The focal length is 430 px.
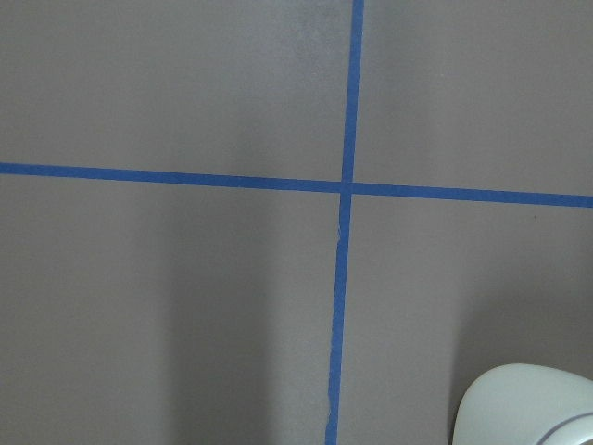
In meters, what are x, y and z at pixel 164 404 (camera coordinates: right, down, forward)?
(-0.117, 0.161, 0.376)

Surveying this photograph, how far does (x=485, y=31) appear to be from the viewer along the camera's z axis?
1.232ft

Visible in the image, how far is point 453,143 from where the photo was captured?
0.37 meters

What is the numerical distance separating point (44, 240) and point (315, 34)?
30.4cm

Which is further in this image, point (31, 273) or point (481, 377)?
point (31, 273)

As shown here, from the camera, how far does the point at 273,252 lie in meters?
0.38

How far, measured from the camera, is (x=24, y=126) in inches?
15.26

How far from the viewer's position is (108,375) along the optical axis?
379 millimetres

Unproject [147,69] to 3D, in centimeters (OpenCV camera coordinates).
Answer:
(-13.5, -13.6, 38.5)

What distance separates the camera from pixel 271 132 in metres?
0.38

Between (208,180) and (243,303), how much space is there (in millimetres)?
113

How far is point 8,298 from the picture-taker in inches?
15.11

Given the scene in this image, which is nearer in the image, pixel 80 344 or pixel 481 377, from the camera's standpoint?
pixel 481 377

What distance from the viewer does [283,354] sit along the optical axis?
374 millimetres

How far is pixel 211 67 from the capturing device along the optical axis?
38.3 cm

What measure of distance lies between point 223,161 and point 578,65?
1.056ft

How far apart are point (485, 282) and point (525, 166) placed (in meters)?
0.11

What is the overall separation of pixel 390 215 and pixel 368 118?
8.8cm

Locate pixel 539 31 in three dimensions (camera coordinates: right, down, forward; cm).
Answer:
(21.2, -16.7, 37.4)

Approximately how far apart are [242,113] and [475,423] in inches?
12.27
